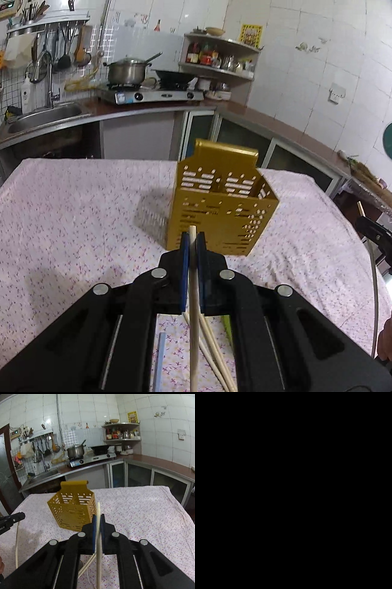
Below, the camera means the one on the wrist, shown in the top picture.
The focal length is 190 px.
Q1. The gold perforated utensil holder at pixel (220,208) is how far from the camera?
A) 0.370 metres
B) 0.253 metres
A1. B

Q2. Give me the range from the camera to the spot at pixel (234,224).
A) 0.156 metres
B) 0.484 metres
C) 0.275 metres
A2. C

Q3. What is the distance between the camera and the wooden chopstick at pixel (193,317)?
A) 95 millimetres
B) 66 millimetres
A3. A

